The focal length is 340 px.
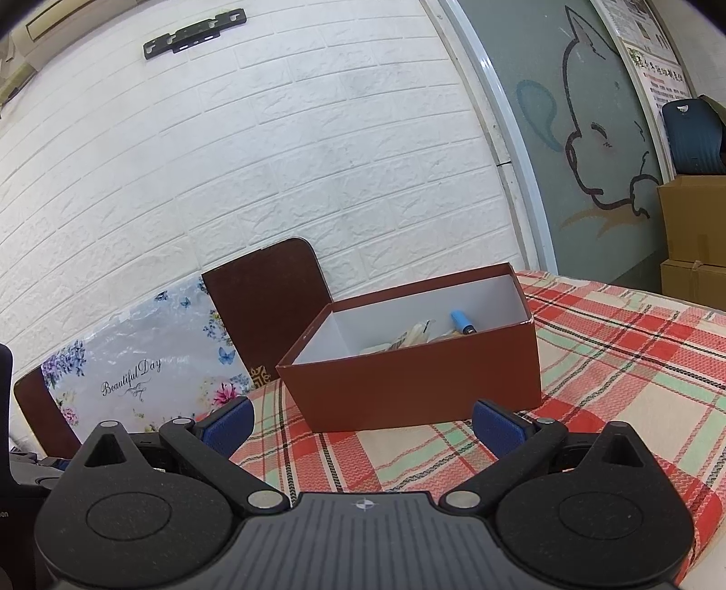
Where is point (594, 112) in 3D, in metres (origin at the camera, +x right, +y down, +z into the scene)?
(0.707, -0.649, 0.720)

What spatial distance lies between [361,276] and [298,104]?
374 mm

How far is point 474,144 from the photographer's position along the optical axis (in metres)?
0.664

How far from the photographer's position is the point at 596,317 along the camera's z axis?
38.8 centimetres

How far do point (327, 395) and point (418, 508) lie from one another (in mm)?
321

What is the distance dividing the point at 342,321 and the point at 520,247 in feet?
1.630

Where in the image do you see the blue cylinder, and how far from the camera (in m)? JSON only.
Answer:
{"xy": [463, 321], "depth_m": 0.441}

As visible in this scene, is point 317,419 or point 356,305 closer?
point 317,419

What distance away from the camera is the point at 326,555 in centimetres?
3.9

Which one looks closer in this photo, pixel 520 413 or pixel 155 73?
pixel 520 413

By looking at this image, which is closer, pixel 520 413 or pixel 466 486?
pixel 466 486

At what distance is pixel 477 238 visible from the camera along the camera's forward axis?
70.8 centimetres

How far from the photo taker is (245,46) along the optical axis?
19.27 inches

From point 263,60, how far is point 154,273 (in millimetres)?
480

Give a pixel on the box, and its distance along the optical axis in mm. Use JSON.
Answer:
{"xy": [418, 386], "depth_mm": 326}

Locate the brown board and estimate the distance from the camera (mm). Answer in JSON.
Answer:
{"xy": [268, 304], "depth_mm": 594}

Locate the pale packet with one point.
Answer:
(409, 341)

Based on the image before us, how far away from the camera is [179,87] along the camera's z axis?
1.561 feet

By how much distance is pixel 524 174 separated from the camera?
0.670m

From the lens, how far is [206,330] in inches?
22.41

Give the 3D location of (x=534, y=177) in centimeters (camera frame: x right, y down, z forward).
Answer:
(39.7, -34.2, 67.8)
